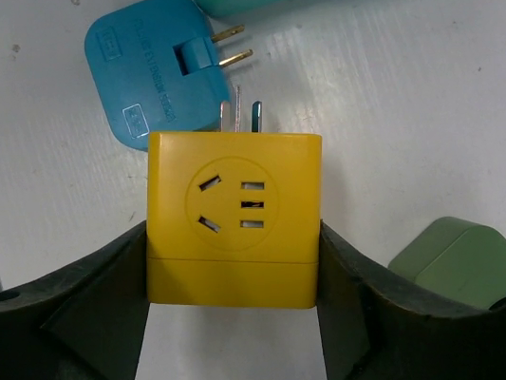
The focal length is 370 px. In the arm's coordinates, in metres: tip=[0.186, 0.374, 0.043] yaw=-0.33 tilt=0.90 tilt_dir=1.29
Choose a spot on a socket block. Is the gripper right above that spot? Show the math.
Socket block: at (235, 197)
Going straight down, the gripper lands at: (233, 229)
Offset right in the picture ≈ 0.004 m
Offset up in the picture ≈ 0.013 m
Picture right, in the arm's axes = (cos(yaw), sin(yaw)) = (cos(-0.33), sin(-0.33)) = (0.946, -0.324)
Picture up, in the arm's axes = (-sin(yaw), cos(yaw)) = (0.324, 0.946)
Move = offset right × picture right + offset up × picture up = 0.004 × (0.946, -0.324) + 0.013 × (0.324, 0.946) = (0.008, 0.011) m
Target = tip + move = (0.186, 0.374) + (0.008, 0.011) = (0.194, 0.385) m
Length of the move = √(0.008² + 0.011²) = 0.014 m
Lined up (within 0.02 m)? 0.014 < 0.02, so yes
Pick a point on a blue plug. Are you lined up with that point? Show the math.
Blue plug: at (156, 66)
Going straight down, the gripper lands at: (233, 229)
Offset right in the picture ≈ -0.036 m
Offset up in the picture ≈ 0.071 m
Picture right, in the arm's axes = (cos(yaw), sin(yaw)) = (cos(-0.33), sin(-0.33)) = (0.946, -0.324)
Picture up, in the arm's axes = (-sin(yaw), cos(yaw)) = (0.324, 0.946)
Move = offset right × picture right + offset up × picture up = -0.036 × (0.946, -0.324) + 0.071 × (0.324, 0.946) = (-0.011, 0.079) m
Target = tip + move = (0.186, 0.374) + (-0.011, 0.079) = (0.175, 0.453) m
Length of the move = √((-0.011)² + 0.079²) = 0.080 m
Lined up (within 0.02 m)? 0.080 ≥ 0.02, so no
